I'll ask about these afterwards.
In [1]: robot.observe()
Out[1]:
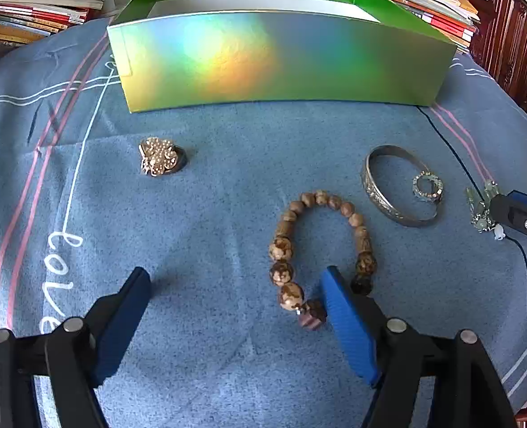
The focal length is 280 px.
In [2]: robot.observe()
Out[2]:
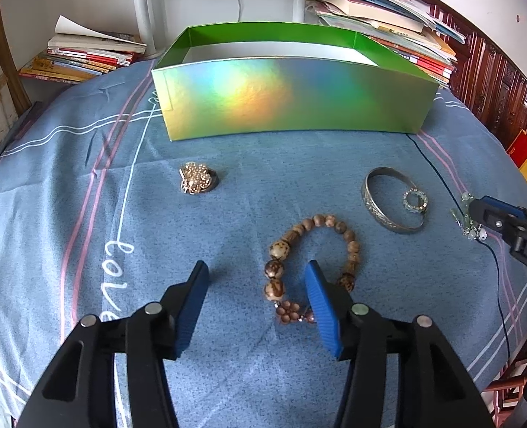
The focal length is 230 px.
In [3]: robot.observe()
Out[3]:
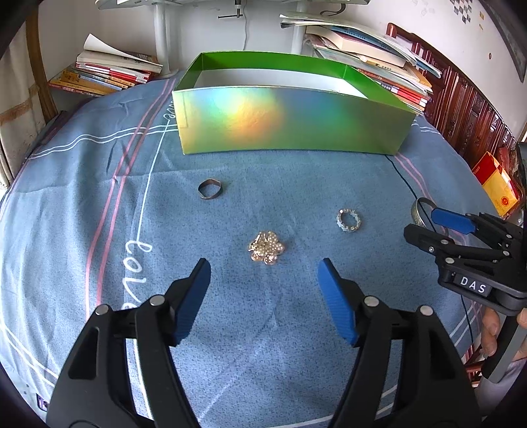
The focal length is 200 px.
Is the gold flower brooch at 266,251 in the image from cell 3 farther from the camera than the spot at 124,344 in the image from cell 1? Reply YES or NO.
YES

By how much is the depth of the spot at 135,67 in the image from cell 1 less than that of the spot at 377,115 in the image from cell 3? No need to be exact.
3 cm

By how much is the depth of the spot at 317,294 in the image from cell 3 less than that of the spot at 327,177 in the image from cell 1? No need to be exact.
4 cm

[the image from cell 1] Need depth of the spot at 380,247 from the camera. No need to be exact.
approximately 14 cm

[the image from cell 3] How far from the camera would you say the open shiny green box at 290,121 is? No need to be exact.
approximately 18 cm

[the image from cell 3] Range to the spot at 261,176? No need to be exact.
approximately 19 cm

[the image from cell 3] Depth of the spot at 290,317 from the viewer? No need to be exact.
approximately 11 cm

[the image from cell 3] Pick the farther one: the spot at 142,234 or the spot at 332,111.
the spot at 332,111

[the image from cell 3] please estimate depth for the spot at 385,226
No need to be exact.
approximately 16 cm

